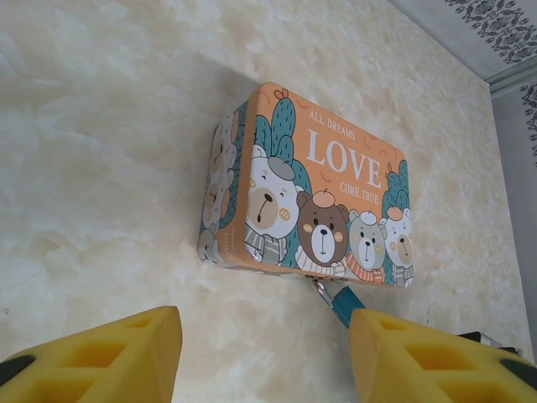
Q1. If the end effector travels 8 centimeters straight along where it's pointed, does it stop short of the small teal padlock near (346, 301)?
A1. yes

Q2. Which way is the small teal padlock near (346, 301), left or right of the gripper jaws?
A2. right

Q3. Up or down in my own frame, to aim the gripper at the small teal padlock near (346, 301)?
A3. down

